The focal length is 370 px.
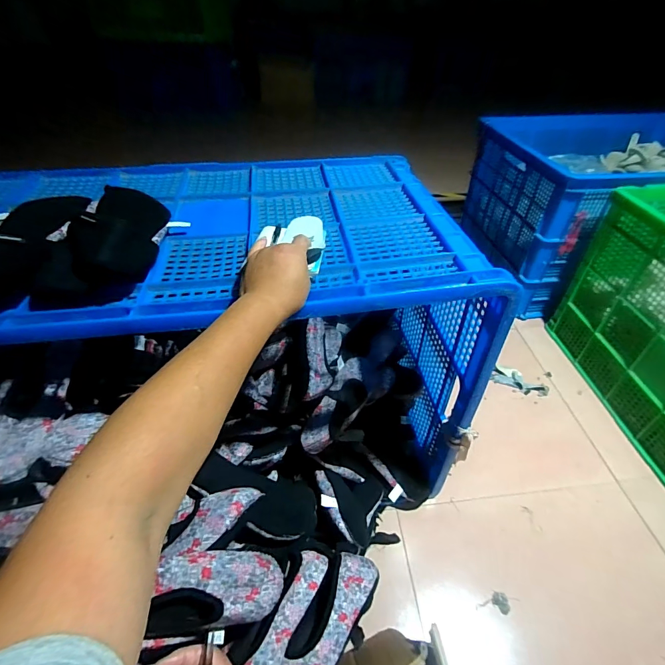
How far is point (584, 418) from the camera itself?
1.12 meters

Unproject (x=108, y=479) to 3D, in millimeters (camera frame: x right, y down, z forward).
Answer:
(-137, 90, 232)

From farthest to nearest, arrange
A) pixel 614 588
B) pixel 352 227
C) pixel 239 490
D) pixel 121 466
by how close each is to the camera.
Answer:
pixel 614 588 > pixel 352 227 > pixel 239 490 > pixel 121 466

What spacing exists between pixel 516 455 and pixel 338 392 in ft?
1.90

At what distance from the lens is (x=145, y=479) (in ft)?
0.80

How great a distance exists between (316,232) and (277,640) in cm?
59.2

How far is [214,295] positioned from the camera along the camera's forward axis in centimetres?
51.2

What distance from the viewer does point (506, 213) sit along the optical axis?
139.5 cm

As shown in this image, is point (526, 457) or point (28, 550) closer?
point (28, 550)

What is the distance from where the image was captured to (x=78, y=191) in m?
0.78

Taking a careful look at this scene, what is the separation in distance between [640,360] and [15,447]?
4.631 feet

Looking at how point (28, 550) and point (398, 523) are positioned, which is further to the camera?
point (398, 523)

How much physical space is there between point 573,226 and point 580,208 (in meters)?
0.06

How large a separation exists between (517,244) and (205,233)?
115.2 cm

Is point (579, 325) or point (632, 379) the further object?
point (579, 325)

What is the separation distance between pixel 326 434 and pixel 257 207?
453 millimetres

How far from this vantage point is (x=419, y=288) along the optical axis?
0.49 metres

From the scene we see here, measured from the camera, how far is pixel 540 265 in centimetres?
125.5

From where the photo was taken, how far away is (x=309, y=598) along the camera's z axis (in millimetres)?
555

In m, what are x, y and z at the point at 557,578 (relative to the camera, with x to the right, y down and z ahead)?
(0.500, 0.543, 0.805)

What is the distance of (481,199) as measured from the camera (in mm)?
1545

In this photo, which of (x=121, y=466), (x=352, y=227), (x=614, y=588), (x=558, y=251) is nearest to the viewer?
(x=121, y=466)

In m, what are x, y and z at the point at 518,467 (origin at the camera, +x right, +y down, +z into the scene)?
(0.499, 0.358, 0.975)
